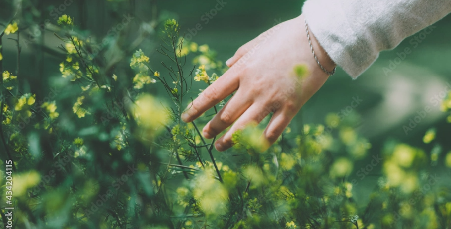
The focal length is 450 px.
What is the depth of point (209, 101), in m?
0.423
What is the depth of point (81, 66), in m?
0.391
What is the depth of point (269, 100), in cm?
41.0
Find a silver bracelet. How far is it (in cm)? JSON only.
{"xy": [315, 54], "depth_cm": 40.6}
